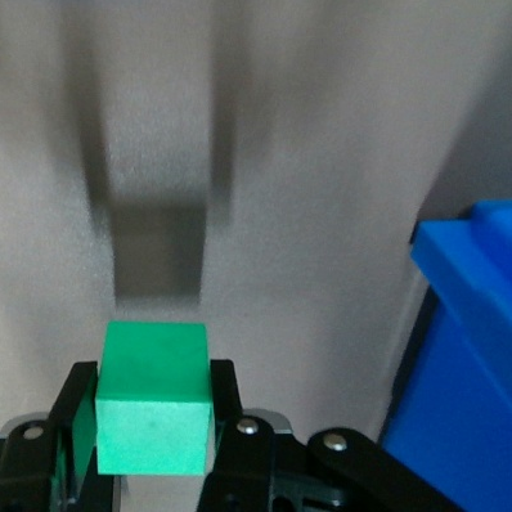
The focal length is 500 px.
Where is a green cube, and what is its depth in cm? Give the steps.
Pixel: (152, 402)
Opposite edges: (153, 323), (153, 474)
Size in the image = 474 - 323 = 151 px
Actual size ~ 4.6 cm
Depth = focal length * actual size / size in the image = 500 * 4.6 / 151 = 15.2 cm
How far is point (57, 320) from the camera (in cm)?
21.7
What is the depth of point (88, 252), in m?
0.198
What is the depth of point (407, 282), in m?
0.216
